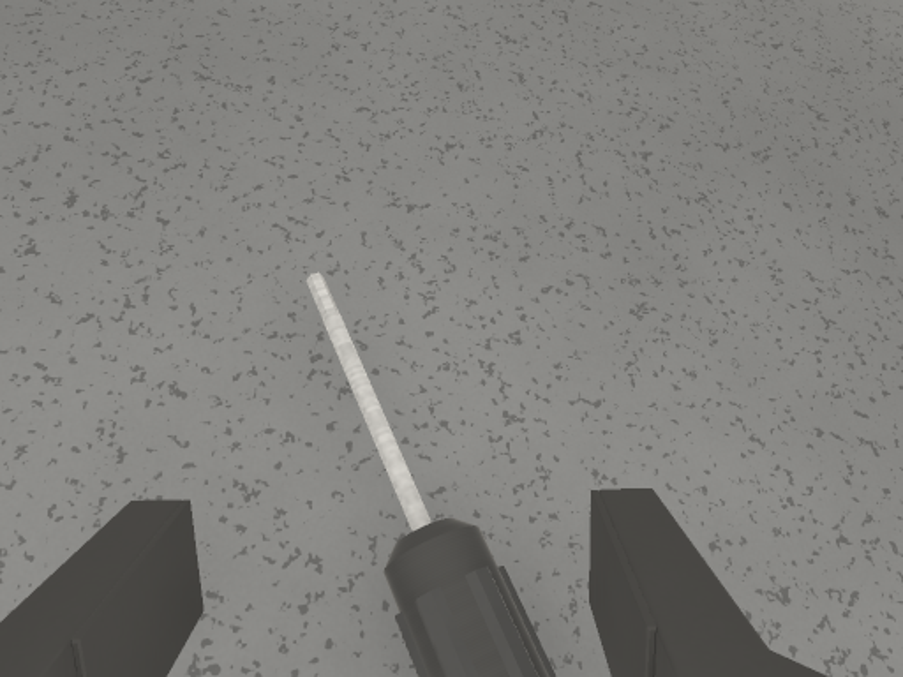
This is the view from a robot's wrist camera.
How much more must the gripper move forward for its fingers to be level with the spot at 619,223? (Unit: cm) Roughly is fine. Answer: 8 centimetres
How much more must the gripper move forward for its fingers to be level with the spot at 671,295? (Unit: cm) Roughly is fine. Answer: 7 centimetres
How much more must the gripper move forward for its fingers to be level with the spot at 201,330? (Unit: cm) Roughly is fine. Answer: 4 centimetres
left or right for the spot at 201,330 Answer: left
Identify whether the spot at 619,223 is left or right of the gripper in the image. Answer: right
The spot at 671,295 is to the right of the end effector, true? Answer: yep
